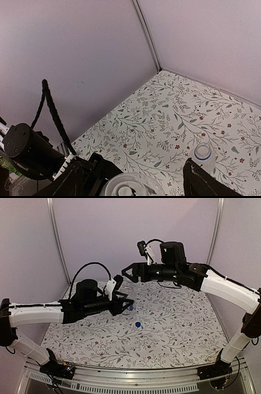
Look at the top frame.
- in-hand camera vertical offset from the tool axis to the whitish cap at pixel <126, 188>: down: 7 millimetres
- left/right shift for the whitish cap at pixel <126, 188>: left: 5 millimetres
